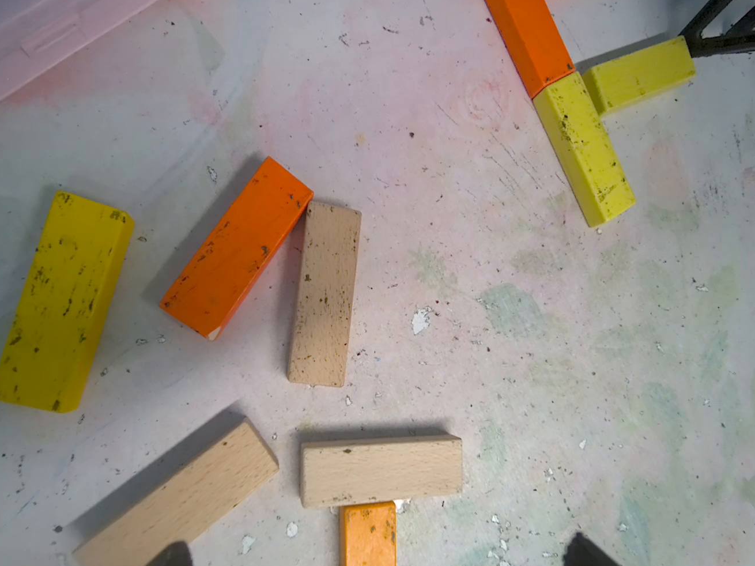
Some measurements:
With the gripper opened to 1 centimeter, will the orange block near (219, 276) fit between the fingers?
no
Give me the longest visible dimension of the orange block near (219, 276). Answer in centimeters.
8.6 centimeters
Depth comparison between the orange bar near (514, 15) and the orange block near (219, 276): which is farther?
the orange bar
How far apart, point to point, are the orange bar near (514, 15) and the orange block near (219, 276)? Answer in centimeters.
22.8 centimeters
